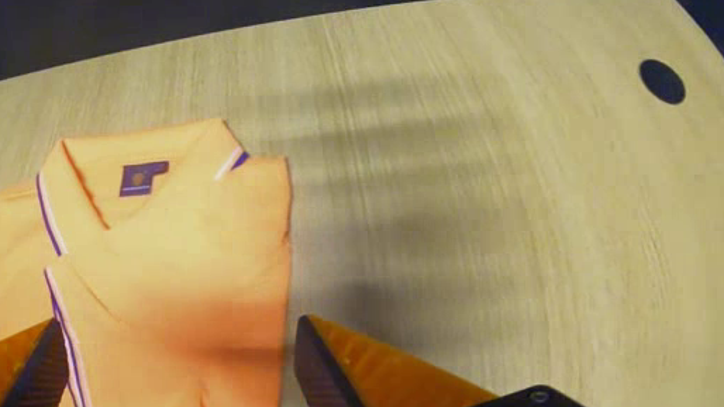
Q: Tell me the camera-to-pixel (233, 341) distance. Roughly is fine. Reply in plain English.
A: Roughly 26 cm.
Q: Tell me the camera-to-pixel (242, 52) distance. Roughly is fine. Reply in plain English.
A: Roughly 39 cm.
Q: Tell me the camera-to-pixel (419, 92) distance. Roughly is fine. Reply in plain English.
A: Roughly 36 cm.
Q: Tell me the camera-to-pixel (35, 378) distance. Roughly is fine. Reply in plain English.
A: Roughly 9 cm.
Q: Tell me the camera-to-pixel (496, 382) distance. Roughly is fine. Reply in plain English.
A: Roughly 25 cm.
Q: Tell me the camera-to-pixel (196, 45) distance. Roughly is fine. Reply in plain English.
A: Roughly 39 cm.
